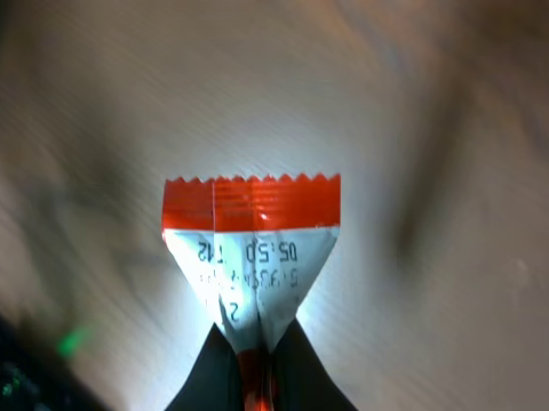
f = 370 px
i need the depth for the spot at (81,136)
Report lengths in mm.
267

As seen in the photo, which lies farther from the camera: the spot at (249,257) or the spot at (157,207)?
spot at (157,207)

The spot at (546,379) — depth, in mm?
212

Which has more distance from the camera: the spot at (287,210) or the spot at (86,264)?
spot at (86,264)

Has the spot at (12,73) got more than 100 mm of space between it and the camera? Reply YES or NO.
YES

